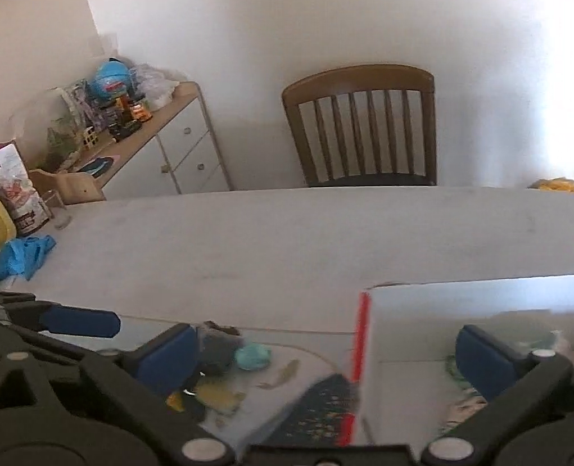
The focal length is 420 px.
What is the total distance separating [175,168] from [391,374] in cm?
92.9

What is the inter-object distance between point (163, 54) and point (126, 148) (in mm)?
409

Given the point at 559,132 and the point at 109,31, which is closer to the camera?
the point at 559,132

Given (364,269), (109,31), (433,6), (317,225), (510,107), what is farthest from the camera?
(109,31)

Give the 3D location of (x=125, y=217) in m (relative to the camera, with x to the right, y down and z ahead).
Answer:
(-0.306, -0.029, 0.753)

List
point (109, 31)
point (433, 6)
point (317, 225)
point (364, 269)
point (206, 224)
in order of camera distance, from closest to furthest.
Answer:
1. point (364, 269)
2. point (317, 225)
3. point (206, 224)
4. point (433, 6)
5. point (109, 31)

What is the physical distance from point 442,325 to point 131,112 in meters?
1.056

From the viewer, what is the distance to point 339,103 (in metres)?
1.139

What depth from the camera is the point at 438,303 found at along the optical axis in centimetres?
32.3

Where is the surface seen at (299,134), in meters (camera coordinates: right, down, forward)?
(0.034, -0.276, 1.161)

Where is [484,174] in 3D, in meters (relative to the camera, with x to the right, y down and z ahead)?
(0.611, -0.185, 1.201)

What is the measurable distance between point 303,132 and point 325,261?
0.714m

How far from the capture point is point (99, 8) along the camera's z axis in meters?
1.138

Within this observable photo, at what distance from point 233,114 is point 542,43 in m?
0.950

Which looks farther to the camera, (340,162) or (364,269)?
(340,162)

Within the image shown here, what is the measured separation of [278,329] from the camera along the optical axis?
0.450 m

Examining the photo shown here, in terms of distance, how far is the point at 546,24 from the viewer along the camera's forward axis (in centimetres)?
86.7

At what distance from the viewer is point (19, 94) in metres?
0.932

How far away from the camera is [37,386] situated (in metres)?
0.070

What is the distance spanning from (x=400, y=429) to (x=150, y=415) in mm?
314

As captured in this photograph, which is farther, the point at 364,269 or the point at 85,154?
the point at 85,154

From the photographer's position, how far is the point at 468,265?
0.453 meters

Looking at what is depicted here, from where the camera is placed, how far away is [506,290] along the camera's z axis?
299 millimetres
